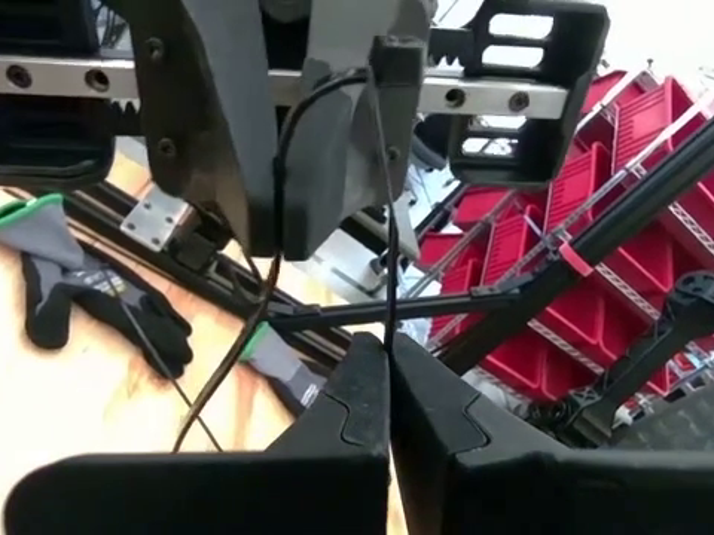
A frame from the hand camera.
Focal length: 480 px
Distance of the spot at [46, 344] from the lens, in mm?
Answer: Close to 386 mm.
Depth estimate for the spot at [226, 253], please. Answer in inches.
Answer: The depth is 24.6 in.
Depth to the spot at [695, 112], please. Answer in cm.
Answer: I'd estimate 193.1 cm.
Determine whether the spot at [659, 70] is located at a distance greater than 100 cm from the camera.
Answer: Yes
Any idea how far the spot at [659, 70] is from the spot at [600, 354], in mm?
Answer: roughly 1280 mm
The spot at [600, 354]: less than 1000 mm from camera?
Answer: No
